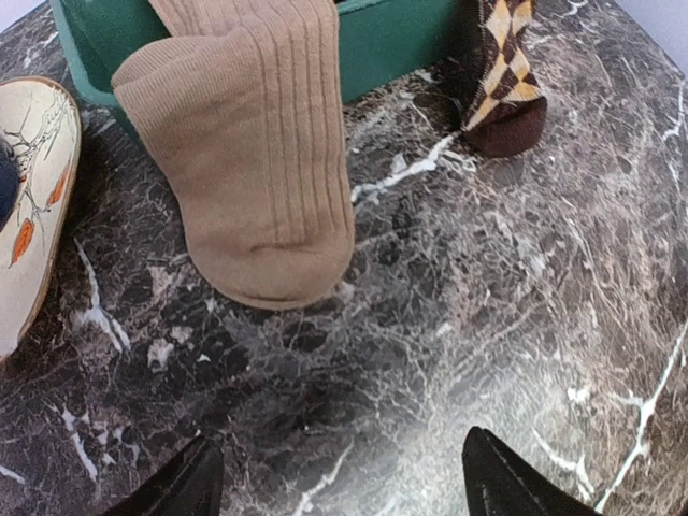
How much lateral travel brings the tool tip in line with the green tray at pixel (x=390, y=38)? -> 2.4 centimetres to the right.
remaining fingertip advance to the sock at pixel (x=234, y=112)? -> 6.7 centimetres.
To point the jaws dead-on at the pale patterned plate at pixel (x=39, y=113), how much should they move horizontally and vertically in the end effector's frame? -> 19.1 centimetres to the left; 10.3 centimetres up.
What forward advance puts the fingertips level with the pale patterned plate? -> 12.8 centimetres.
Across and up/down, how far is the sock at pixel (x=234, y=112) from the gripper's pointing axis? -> 3.8 centimetres to the left; 8.6 centimetres up.
